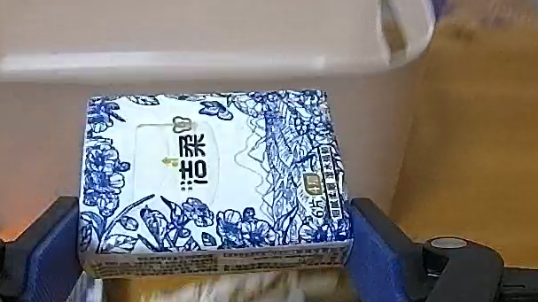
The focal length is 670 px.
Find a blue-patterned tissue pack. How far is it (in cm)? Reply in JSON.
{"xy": [213, 174], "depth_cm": 14.1}
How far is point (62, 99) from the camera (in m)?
0.247
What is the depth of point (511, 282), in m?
0.089
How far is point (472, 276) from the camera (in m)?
0.086
